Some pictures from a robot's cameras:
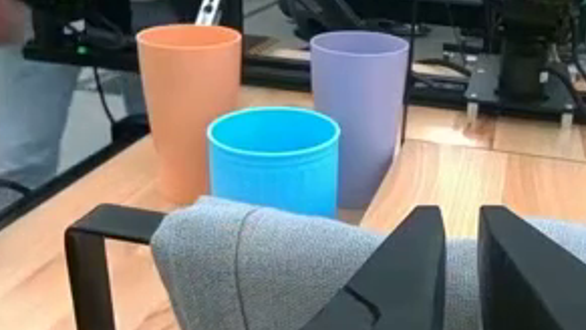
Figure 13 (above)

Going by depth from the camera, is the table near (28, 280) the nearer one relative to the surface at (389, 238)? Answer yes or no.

no

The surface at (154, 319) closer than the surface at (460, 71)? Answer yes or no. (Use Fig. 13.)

yes

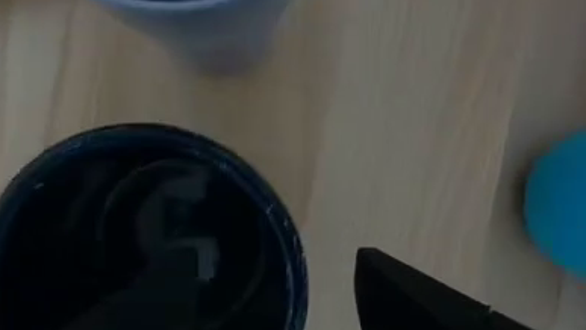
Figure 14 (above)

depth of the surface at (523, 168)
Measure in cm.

Close to 29.3 cm.

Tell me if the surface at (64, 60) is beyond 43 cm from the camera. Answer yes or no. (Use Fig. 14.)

no

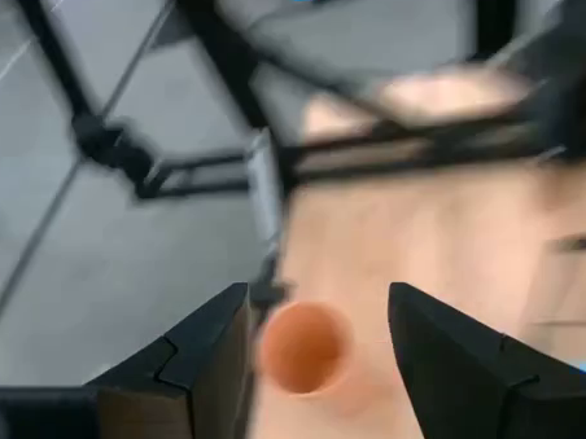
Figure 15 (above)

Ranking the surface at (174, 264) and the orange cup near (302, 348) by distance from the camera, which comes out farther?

The surface at (174, 264) is deeper.

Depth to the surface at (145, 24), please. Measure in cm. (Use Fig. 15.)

Its depth is about 341.8 cm.

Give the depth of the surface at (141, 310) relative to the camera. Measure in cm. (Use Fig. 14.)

Its depth is about 7.1 cm.

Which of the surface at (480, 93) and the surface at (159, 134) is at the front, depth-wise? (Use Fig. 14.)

That would be the surface at (159, 134).

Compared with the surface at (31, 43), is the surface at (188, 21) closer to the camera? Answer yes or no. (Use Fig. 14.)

yes

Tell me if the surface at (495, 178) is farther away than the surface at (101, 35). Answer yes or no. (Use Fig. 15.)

no

